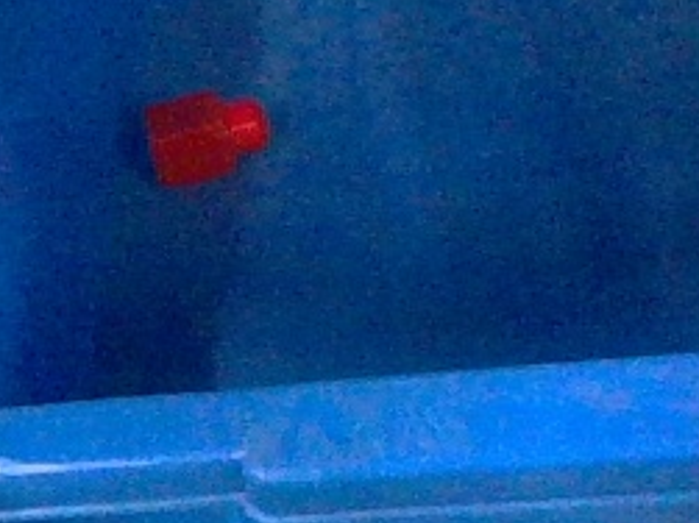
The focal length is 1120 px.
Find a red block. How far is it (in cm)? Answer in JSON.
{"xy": [207, 140], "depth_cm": 54.9}
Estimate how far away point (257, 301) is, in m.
0.494
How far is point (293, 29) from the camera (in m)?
0.653
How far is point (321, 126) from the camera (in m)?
0.583
